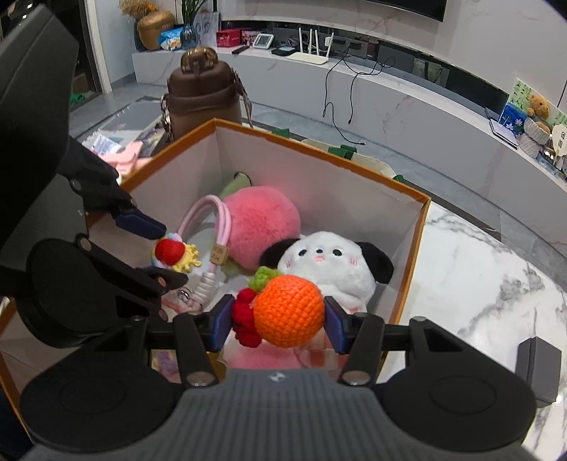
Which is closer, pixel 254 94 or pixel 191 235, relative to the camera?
pixel 191 235

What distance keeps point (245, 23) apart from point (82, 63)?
1.776 metres

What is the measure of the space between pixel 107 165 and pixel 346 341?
0.186 m

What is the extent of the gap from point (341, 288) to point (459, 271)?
0.666 feet

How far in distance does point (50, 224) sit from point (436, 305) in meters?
0.331

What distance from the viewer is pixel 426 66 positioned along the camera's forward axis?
1006 mm

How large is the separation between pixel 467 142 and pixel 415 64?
20.31 inches

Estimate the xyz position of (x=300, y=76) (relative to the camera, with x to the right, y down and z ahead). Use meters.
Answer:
(0.109, -0.817, 1.156)

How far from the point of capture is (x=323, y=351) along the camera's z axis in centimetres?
16.8

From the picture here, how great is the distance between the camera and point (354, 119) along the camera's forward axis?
1177 mm

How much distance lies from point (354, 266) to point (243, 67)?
1.498m

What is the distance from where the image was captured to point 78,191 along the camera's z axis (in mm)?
113

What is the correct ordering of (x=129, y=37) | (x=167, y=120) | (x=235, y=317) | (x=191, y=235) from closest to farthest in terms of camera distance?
(x=235, y=317)
(x=191, y=235)
(x=167, y=120)
(x=129, y=37)

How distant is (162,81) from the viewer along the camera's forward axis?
5.561 feet

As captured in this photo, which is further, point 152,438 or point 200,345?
point 200,345

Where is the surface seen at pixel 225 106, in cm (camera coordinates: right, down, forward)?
(-7.3, -18.2, 32.9)

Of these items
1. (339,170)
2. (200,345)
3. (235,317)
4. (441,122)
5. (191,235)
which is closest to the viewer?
(200,345)

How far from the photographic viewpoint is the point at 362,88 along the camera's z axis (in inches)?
40.85

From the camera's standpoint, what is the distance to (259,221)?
0.235 metres

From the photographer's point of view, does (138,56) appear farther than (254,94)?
Yes

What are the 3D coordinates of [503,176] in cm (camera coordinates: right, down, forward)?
(103.1, -28.6, 87.0)

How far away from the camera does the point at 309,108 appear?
4.159ft

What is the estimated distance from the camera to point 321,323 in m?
0.123
